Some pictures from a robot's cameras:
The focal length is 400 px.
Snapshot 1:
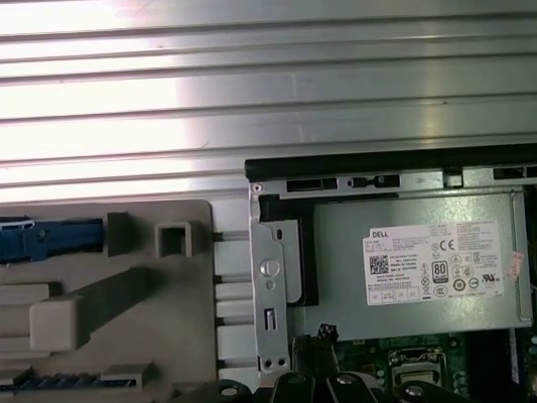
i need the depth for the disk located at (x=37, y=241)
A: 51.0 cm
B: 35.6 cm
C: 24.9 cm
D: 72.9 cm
C
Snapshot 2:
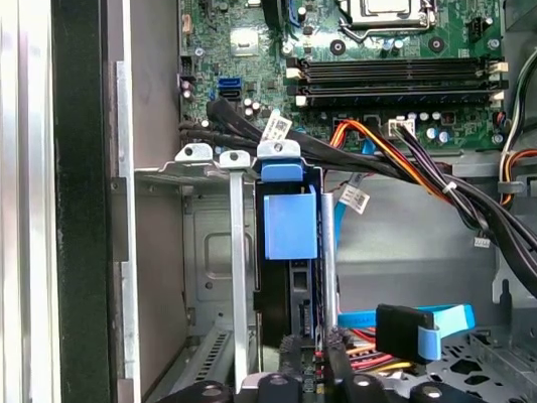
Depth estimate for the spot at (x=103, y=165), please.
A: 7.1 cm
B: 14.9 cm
B
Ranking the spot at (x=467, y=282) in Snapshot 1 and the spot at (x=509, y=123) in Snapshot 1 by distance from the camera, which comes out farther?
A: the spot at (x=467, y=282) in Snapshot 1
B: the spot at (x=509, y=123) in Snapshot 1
B
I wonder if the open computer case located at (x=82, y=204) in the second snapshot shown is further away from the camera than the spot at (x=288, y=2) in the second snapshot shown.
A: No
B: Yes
A
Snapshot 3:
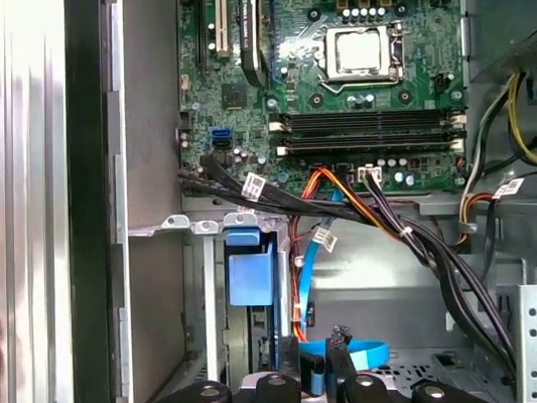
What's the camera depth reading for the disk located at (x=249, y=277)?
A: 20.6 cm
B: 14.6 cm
A
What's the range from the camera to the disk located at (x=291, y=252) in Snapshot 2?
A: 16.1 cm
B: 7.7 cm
A
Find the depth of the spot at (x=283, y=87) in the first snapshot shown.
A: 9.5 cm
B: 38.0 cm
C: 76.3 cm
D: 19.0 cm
B
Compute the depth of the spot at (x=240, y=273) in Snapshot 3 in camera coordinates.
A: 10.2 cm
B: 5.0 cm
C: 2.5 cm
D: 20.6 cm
D
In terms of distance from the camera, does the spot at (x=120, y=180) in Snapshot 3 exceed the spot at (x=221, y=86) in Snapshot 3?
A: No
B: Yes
A
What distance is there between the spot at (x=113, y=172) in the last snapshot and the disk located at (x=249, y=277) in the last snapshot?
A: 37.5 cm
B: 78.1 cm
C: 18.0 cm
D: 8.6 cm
D
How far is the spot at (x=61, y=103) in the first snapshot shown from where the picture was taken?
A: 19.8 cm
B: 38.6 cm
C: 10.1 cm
B
